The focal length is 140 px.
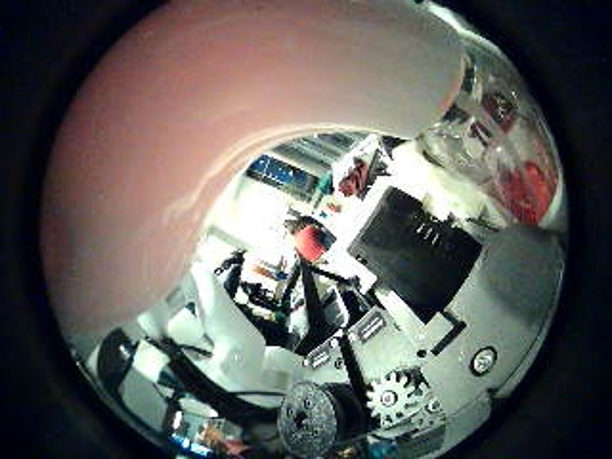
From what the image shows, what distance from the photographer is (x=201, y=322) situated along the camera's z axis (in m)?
0.206

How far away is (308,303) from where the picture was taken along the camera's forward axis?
0.678 metres

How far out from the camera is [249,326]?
0.818 ft

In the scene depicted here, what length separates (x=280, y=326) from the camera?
0.815 metres

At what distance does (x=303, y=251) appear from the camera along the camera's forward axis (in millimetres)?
1895

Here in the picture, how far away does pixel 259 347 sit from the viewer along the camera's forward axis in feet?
0.753

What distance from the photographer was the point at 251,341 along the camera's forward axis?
223 millimetres

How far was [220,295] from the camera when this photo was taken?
9.55 inches
